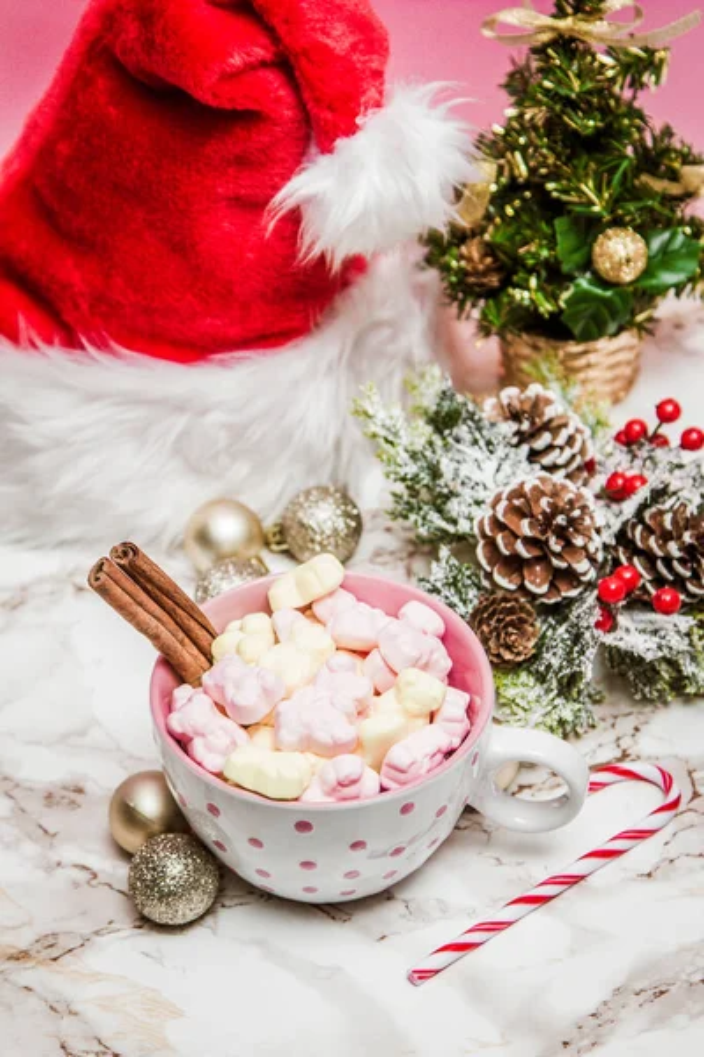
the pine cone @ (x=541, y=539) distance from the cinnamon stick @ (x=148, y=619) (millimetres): 168
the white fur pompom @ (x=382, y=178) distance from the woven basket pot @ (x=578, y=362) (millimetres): 166
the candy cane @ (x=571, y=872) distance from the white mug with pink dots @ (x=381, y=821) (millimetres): 90
